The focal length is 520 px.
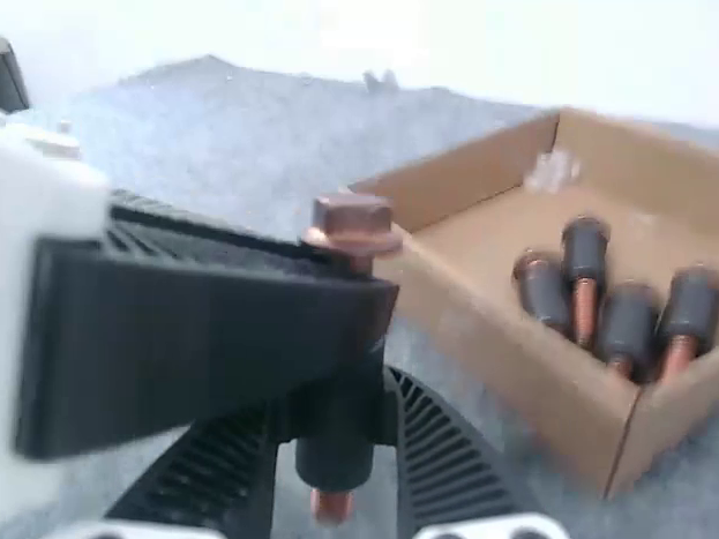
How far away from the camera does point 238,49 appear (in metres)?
0.625

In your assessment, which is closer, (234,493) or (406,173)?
(234,493)

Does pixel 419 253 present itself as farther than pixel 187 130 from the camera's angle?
No

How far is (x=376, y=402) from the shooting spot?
0.374 ft

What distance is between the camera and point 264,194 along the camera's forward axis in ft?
1.123

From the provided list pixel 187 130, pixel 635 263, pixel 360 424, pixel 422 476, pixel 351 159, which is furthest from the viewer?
pixel 187 130

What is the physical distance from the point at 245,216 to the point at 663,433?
24.4 centimetres

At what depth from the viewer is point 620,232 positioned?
0.858 ft

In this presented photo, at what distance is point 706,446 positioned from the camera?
16.2 centimetres

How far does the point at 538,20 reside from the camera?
397 mm

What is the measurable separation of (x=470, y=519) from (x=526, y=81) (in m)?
0.416

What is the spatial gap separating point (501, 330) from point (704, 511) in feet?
0.245

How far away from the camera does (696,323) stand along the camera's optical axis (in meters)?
0.183

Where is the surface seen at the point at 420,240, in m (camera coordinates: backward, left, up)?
(-0.273, -0.032, 0.015)

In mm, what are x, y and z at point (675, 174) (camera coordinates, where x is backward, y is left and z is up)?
(-247, -151, 45)

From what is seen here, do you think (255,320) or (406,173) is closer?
(255,320)

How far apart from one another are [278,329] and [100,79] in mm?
947

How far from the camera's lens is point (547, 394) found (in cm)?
15.5

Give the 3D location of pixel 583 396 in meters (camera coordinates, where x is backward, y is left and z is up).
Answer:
(-0.141, -0.061, -0.035)

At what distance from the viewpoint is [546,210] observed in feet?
0.931

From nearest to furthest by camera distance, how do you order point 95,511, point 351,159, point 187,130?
point 95,511 < point 351,159 < point 187,130

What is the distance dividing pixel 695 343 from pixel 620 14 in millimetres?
281

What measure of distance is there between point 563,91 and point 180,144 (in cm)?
31.4
